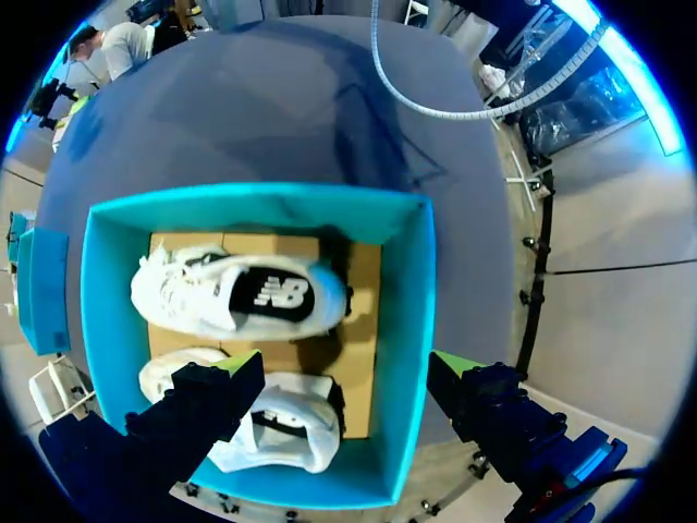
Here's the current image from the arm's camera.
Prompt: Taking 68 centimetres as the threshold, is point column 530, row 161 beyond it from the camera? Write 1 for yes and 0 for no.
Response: 1

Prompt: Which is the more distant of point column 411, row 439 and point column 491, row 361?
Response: Point column 491, row 361

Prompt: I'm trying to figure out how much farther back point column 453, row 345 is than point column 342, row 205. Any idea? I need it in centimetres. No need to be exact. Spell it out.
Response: Thirteen centimetres

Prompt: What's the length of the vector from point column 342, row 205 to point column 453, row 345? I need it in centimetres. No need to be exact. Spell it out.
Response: Twenty-six centimetres

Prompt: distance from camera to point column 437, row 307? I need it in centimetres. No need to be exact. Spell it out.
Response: Thirty centimetres

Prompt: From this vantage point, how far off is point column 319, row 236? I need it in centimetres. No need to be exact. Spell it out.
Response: Twenty-eight centimetres

